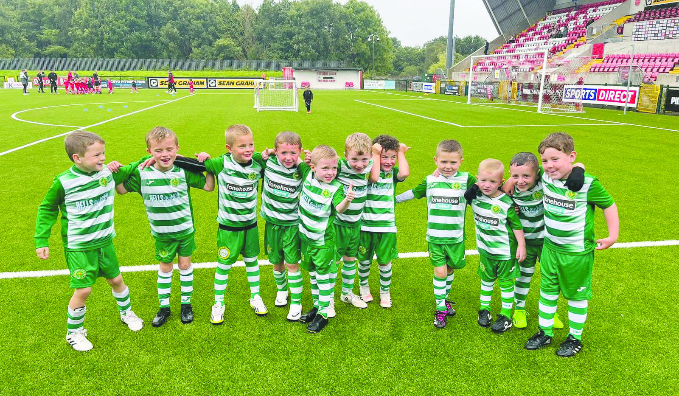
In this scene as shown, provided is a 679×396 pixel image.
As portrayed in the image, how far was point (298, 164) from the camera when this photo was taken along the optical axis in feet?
12.7

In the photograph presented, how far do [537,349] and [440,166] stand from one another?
5.67 feet

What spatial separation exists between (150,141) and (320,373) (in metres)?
2.32

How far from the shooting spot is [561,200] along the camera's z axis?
3242mm

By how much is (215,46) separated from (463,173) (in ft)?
272

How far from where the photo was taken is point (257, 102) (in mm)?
24500

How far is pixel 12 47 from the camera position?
2933 inches

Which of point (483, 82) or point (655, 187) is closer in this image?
point (655, 187)

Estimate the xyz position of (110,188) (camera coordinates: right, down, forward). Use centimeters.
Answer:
(-191, -8, 354)

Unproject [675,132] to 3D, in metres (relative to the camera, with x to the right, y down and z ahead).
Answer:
(12.60, -2.47, 15.88)

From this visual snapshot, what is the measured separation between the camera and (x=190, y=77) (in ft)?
171

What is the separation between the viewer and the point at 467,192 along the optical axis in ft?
11.9

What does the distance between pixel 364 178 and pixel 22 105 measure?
27375 millimetres

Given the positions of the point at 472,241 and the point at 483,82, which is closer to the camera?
the point at 472,241

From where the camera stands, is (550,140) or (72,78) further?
(72,78)

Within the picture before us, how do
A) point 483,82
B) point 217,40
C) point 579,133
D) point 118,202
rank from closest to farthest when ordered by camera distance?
point 118,202
point 579,133
point 483,82
point 217,40

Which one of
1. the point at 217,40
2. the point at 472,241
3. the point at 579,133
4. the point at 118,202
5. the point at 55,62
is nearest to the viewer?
the point at 472,241

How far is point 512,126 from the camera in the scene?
57.4 feet

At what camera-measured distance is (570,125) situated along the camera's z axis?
1795cm

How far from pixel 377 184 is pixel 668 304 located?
3.15 metres

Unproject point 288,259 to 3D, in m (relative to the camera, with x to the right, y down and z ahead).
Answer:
(-0.46, 0.56, 3.85)

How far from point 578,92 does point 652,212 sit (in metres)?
20.1

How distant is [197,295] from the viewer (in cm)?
436
